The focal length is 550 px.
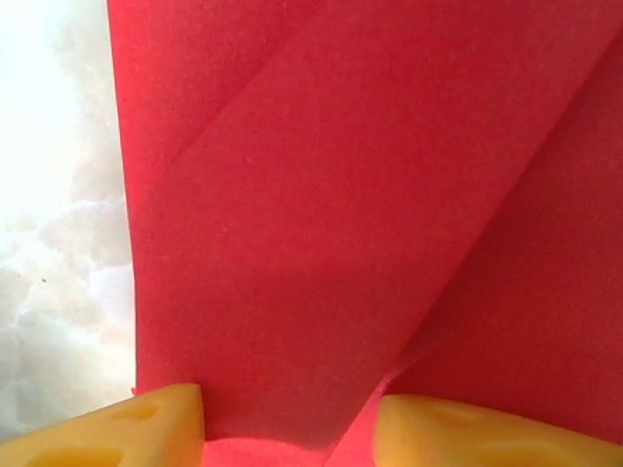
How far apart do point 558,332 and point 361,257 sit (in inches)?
1.10

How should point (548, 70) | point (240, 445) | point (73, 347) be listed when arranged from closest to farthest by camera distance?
point (548, 70), point (240, 445), point (73, 347)

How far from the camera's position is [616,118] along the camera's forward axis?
63mm

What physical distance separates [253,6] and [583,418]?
0.237 feet

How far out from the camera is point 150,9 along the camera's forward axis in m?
0.078

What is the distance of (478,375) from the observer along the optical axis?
0.081 meters

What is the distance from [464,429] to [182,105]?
61 mm

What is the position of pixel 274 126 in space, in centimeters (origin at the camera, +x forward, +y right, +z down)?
(7.6, -0.5, -1.5)

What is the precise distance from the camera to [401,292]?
0.261 feet

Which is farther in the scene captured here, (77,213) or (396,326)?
(77,213)

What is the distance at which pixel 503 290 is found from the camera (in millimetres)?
75

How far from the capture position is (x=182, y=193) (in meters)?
0.086

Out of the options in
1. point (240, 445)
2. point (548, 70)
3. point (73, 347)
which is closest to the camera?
point (548, 70)

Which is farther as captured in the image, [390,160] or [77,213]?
[77,213]

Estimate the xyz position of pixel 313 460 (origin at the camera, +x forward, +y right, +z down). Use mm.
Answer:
(96, 0, 39)

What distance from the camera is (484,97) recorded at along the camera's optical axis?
66 millimetres

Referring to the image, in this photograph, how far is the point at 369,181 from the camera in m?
0.075

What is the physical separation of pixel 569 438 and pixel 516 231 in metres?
0.027

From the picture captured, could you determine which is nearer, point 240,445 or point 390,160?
point 390,160

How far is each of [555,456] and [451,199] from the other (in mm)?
35

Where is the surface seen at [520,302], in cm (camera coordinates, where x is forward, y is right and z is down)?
(7.4, 2.8, 0.9)

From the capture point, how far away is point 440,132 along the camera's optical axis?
0.227 ft

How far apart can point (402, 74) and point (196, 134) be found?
0.033 meters
